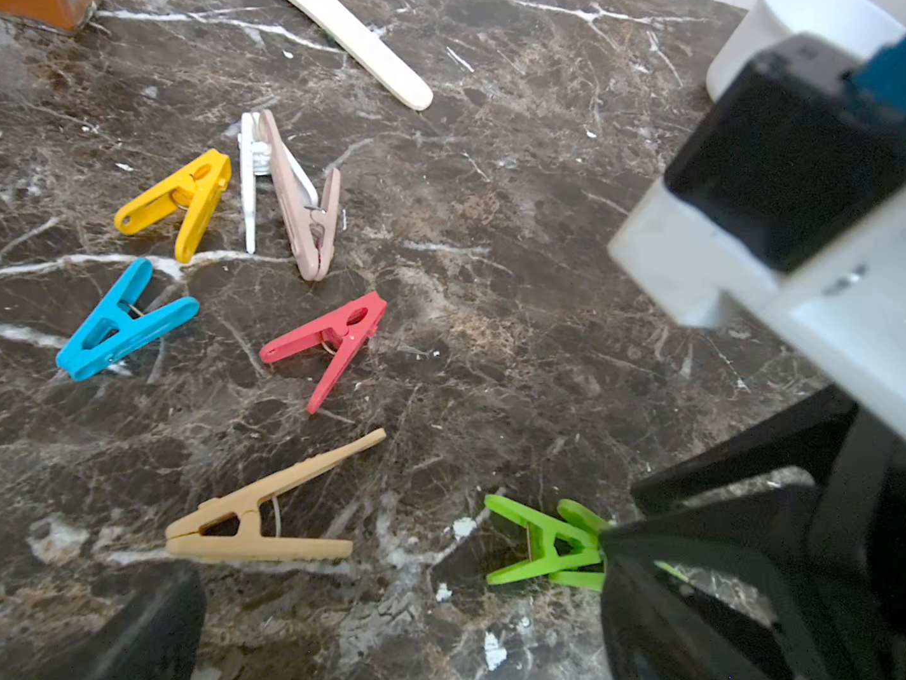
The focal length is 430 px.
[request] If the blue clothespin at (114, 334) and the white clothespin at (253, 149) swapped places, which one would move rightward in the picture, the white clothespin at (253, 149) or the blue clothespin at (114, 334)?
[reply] the blue clothespin
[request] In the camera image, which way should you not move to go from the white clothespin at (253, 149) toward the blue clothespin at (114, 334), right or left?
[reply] right
